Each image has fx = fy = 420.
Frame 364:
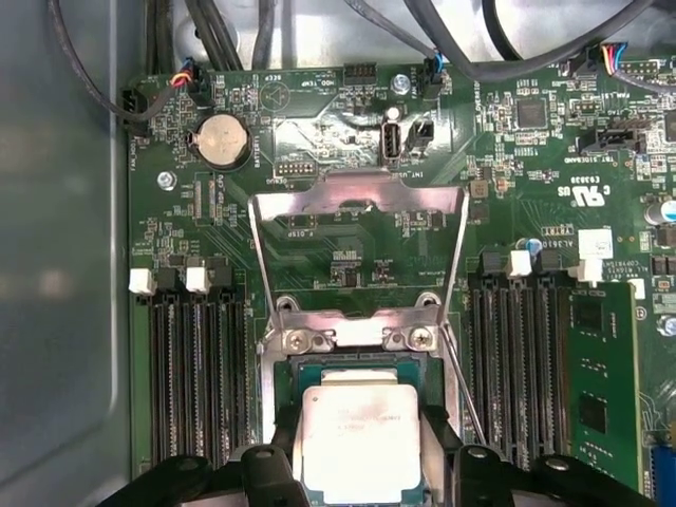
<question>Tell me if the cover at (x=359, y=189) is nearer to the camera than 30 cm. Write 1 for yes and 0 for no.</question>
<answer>1</answer>
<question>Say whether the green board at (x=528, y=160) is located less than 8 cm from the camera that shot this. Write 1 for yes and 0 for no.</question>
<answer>0</answer>
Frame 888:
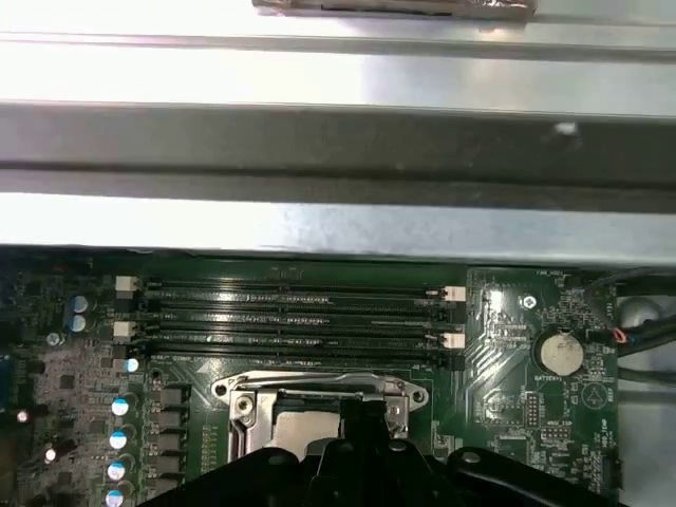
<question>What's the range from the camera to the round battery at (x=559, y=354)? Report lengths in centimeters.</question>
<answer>19.4</answer>
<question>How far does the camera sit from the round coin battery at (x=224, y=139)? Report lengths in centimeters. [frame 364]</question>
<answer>16.1</answer>
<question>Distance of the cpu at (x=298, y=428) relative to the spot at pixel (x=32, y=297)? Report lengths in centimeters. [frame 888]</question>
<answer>14.4</answer>
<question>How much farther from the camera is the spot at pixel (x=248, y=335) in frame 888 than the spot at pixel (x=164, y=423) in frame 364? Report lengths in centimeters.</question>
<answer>3.8</answer>
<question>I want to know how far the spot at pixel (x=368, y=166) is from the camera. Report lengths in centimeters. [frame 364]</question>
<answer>16.6</answer>
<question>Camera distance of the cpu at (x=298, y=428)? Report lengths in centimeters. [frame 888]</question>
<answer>19.1</answer>
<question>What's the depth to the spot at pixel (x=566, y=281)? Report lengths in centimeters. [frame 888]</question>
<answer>20.2</answer>
